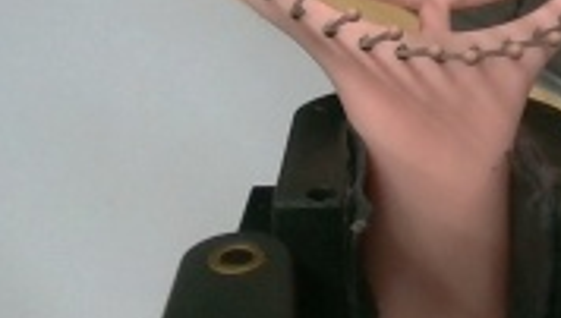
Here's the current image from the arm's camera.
Tell me: the spot at pixel (174, 174) or the spot at pixel (203, 259), which is nearer the camera? Tell me briefly. -> It looks like the spot at pixel (203, 259) is nearer.
Check: the spot at pixel (124, 143) nearer than 0.7 metres to camera? -> yes
How far from the camera would you say the spot at pixel (149, 26) is? Tell me briefly. -> Close to 0.459 metres.
Work out how far the spot at pixel (256, 310) is from the camera's viewpoint. Tell me briefly. -> 0.065 metres or so.
The spot at pixel (67, 171): less than 0.58 metres from camera? -> yes
